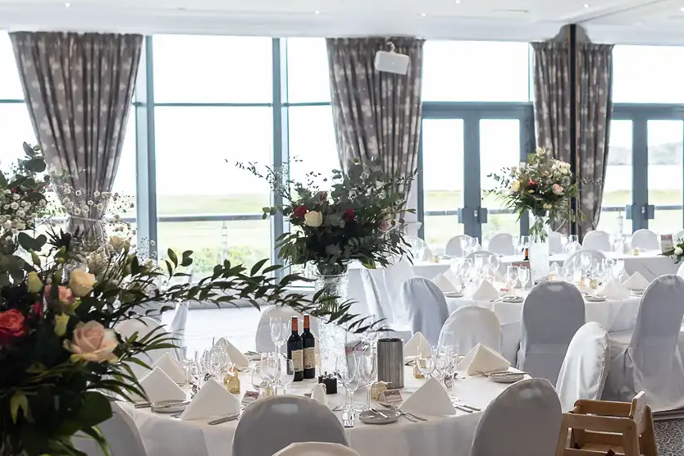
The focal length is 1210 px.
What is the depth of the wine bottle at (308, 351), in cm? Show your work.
Edges: (307, 315), (310, 379)
True size ≈ 29.1 cm
Apparent size = sqrt((310 - 307)^2 + (379 - 315)^2) = 64 px
Depth = focal length * true size / apparent size = 1210 * 29.1 / 64 = 550.2 cm
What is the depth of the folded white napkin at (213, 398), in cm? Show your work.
Edges: (185, 408), (240, 408)
True size ≈ 22.6 cm
Apparent size = 240 - 185 = 55 px
Depth = focal length * true size / apparent size = 1210 * 22.6 / 55 = 497.2 cm
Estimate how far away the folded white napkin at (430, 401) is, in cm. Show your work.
Edges: (399, 408), (454, 408)
True size ≈ 22.9 cm
Apparent size = 454 - 399 = 55 px
Depth = focal length * true size / apparent size = 1210 * 22.9 / 55 = 503.8 cm
